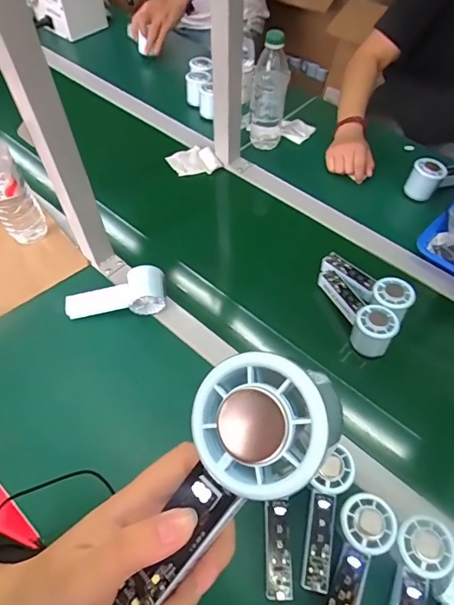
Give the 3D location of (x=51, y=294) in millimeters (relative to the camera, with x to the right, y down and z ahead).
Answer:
(-269, -13, 648)

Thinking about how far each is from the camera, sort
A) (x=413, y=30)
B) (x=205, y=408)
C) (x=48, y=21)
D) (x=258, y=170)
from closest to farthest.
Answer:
(x=205, y=408)
(x=258, y=170)
(x=413, y=30)
(x=48, y=21)

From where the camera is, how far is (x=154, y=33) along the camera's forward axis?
1.026 meters

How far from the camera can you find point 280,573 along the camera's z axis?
0.436m

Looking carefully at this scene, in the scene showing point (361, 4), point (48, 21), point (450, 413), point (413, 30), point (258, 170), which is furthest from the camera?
point (361, 4)

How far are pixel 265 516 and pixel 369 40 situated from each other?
3.136 ft

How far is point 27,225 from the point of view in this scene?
2.262ft

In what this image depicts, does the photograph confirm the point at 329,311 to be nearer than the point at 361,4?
Yes

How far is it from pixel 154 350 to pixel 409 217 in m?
0.546

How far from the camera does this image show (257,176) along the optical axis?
2.780 ft

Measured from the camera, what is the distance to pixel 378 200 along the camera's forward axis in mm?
823

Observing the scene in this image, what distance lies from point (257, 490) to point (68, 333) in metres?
0.529

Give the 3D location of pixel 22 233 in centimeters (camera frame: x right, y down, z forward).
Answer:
(-34.0, -11.5, 70.1)

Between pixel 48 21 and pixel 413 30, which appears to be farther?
pixel 48 21

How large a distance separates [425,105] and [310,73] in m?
0.860

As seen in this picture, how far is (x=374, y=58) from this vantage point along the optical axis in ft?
2.931

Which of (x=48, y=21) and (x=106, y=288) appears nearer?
(x=106, y=288)

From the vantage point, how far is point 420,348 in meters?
0.736

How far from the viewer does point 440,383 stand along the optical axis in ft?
2.374

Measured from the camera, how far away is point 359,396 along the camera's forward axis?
77.1 cm

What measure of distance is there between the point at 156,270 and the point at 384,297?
34.1 cm

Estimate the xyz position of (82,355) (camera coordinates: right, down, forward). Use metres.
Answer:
(-0.217, 0.079, 0.633)

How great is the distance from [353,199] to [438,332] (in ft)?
0.983
